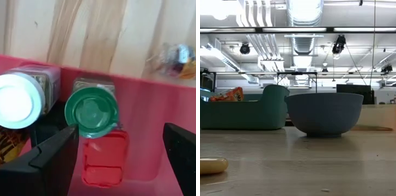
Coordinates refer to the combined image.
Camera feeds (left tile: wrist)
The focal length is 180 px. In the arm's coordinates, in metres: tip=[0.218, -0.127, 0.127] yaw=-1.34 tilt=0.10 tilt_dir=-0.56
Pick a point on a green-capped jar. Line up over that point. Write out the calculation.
Green-capped jar: pixel (91, 111)
Going straight down, the gripper lands at: (115, 111)
Offset right in the image ≈ -0.020 m
Offset up in the image ≈ -0.001 m
Image right, in the arm's axes = (cos(yaw), sin(yaw)) = (cos(-1.34), sin(-1.34)) = (0.229, -0.973)
Image up, in the arm's axes = (-sin(yaw), cos(yaw)) = (0.973, 0.229)
Move = offset right × image right + offset up × image up = -0.020 × (0.229, -0.973) + (-0.001) × (0.973, 0.229) = (-0.006, 0.019) m
New position = tip + move = (0.218, -0.127) + (-0.006, 0.019) = (0.212, -0.108) m
Distance to move = √((-0.006)² + 0.019²) = 0.01992 m
Lined up to begin with (within 0.02 m)? 0.01992 < 0.02, so yes
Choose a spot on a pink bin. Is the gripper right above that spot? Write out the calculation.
Pink bin: pixel (185, 117)
Going straight down, the gripper lands at: (115, 111)
Offset right in the image ≈ 0.121 m
Offset up in the image ≈ -0.053 m
Image right, in the arm's axes = (cos(yaw), sin(yaw)) = (cos(-1.34), sin(-1.34)) = (0.229, -0.973)
Image up, in the arm's axes = (-sin(yaw), cos(yaw)) = (0.973, 0.229)
Move = offset right × image right + offset up × image up = 0.121 × (0.229, -0.973) + (-0.053) × (0.973, 0.229) = (-0.024, -0.130) m
New position = tip + move = (0.218, -0.127) + (-0.024, -0.130) = (0.194, -0.257) m
Distance to move = √((-0.024)² + (-0.130)²) = 0.132 m
Lined up (within 0.02 m)? 0.132 ≥ 0.02, so no
